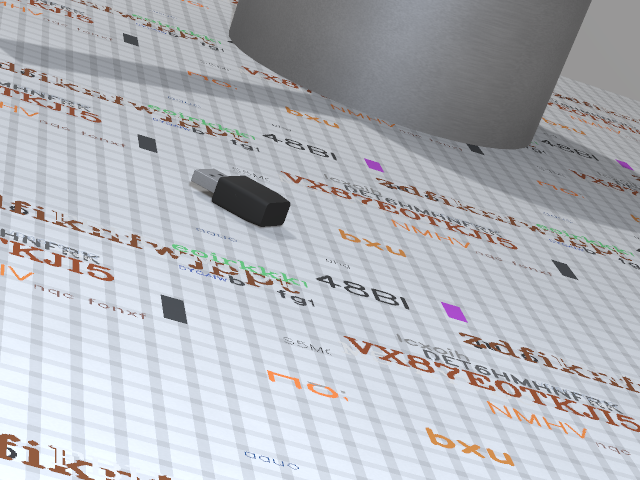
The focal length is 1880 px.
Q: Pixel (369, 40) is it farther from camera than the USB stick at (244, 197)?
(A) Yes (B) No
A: (A) Yes
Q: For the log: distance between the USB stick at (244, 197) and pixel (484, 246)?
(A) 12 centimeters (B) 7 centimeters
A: (A) 12 centimeters
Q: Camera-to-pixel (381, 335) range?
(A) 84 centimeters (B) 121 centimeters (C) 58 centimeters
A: (C) 58 centimeters
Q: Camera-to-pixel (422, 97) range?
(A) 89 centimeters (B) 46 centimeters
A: (A) 89 centimeters
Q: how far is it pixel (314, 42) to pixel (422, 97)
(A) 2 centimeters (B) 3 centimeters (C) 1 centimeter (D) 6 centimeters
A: (D) 6 centimeters
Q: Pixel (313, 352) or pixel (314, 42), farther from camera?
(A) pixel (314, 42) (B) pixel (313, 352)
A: (A) pixel (314, 42)
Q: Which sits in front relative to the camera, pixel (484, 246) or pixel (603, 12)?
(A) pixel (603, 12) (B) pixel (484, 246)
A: (B) pixel (484, 246)
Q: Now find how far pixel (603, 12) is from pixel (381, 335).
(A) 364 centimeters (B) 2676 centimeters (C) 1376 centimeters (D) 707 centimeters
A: (A) 364 centimeters
